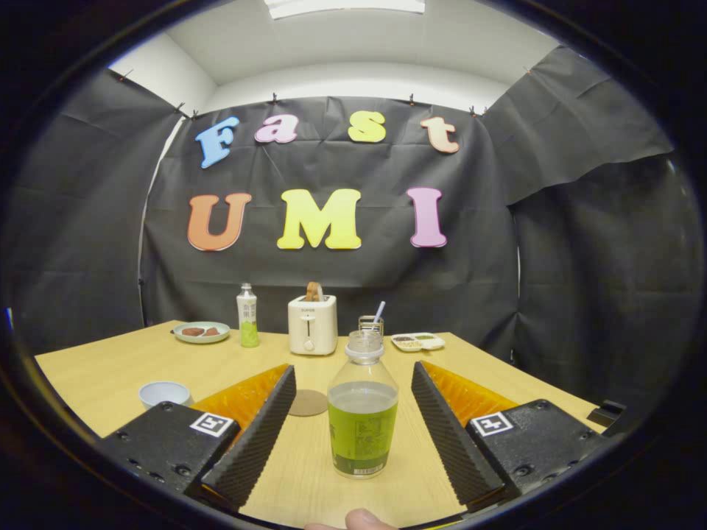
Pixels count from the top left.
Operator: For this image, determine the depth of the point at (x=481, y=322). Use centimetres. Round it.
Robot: 88 cm.
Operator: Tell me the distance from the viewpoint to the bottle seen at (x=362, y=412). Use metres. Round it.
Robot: 0.13 m.
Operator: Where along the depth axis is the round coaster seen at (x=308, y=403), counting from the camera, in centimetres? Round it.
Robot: 34 cm.
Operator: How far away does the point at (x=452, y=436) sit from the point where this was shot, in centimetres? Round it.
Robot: 6 cm.
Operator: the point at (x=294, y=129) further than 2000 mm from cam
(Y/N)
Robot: N.
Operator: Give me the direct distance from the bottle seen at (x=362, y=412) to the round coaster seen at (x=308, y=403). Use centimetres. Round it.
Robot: 28 cm.
